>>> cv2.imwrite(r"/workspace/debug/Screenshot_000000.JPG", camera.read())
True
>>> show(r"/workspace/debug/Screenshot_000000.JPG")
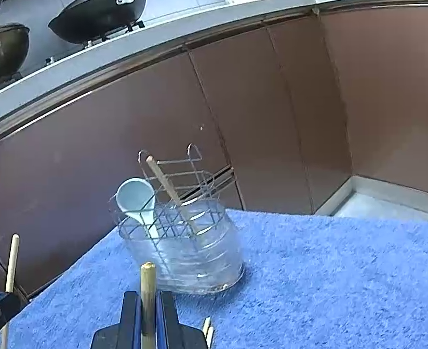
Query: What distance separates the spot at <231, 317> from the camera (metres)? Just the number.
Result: 0.336
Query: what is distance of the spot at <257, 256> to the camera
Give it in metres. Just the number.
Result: 0.421
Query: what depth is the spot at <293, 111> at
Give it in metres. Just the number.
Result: 0.942
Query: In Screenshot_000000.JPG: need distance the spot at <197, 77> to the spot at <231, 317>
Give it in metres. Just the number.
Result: 0.543
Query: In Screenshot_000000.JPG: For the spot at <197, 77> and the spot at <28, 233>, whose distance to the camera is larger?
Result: spot at <197, 77>
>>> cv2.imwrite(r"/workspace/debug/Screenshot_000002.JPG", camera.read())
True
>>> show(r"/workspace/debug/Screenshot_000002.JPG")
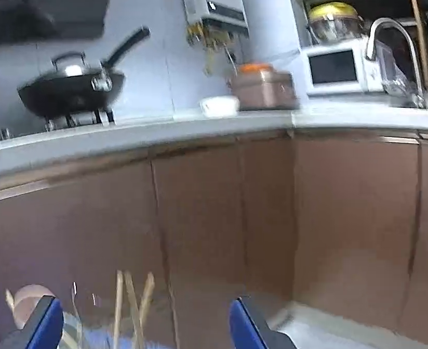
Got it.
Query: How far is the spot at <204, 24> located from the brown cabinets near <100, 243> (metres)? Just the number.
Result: 1.235
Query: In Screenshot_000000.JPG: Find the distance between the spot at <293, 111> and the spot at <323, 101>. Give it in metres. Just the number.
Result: 0.177
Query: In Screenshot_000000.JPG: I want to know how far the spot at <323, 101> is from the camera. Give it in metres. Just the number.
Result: 1.039
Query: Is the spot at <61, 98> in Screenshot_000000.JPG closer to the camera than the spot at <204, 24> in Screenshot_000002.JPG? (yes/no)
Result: yes
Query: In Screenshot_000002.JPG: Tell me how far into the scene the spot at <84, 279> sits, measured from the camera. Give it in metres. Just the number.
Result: 0.542
